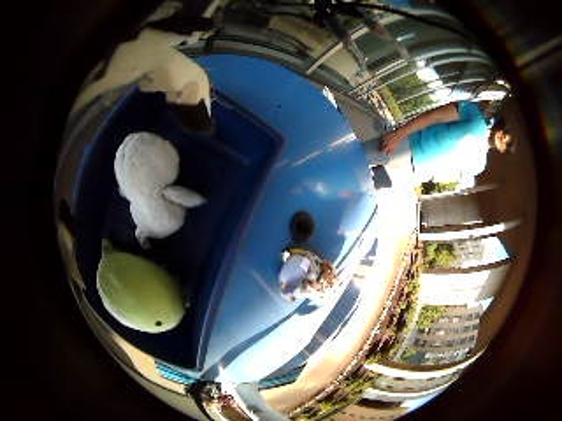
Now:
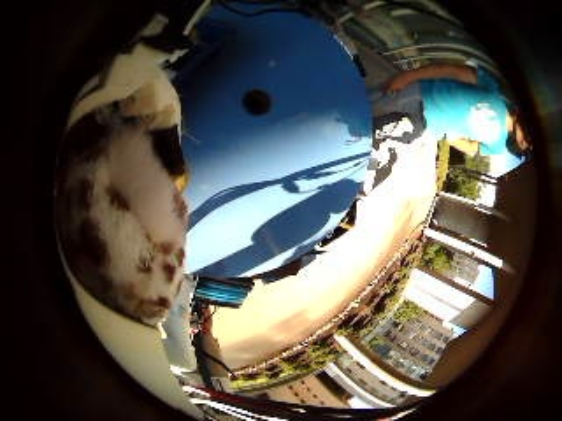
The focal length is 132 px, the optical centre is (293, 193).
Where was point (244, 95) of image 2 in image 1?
[290, 221]
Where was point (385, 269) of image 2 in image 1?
[394, 288]
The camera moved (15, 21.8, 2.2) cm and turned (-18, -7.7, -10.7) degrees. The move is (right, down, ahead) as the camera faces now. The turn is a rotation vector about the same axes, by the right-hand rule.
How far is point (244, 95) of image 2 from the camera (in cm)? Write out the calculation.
Same point in image 1: (290, 221)
Lens distortion: too large to triangulate
Depth ≈ 27.1 cm
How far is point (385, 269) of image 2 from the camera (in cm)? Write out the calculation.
Same point in image 1: (394, 288)
Lens distortion: too large to triangulate
Depth ≈ 362.7 cm
